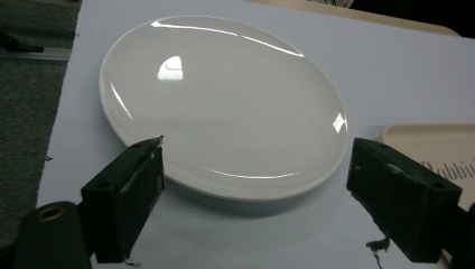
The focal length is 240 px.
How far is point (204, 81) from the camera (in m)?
0.21
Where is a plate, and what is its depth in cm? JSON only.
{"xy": [206, 83], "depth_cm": 21.4}
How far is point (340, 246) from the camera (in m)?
0.16
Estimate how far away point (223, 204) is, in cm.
15.3
